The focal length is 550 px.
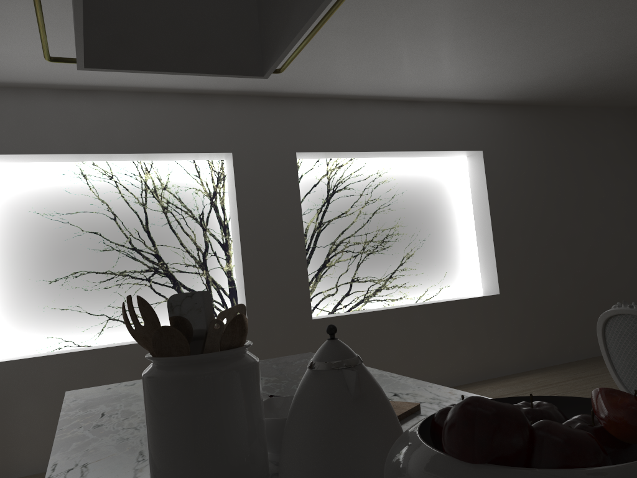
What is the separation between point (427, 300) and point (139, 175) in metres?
2.67

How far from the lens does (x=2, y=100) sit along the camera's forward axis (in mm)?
3437

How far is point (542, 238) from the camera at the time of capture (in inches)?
197

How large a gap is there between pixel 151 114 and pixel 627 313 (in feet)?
10.2

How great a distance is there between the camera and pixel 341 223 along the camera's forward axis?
4.71 metres

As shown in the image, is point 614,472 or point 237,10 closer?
point 614,472

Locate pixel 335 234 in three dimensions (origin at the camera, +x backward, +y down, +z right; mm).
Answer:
(-4678, -40, 145)

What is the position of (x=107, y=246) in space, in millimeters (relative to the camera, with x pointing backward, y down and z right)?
(-3972, 56, -1521)

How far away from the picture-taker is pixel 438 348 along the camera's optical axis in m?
4.48

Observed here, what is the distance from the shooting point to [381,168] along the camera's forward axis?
4907 millimetres

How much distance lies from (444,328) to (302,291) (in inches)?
50.6

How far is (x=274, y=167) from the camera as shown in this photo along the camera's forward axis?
409cm

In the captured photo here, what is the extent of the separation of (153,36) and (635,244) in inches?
219

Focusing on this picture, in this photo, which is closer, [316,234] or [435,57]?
[435,57]

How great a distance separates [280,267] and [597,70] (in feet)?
9.47

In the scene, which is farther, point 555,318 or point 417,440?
point 555,318

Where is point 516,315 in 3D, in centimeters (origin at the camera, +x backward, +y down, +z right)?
(-481, 67, 172)

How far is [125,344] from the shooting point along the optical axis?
3.59 meters

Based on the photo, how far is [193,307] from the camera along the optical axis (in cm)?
77

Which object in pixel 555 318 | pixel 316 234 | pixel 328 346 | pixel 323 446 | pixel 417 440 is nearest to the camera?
pixel 417 440

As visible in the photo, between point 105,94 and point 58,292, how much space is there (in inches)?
54.7

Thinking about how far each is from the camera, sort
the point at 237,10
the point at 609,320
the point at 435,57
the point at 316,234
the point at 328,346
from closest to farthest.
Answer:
the point at 328,346
the point at 237,10
the point at 609,320
the point at 435,57
the point at 316,234

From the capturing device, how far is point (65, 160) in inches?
146
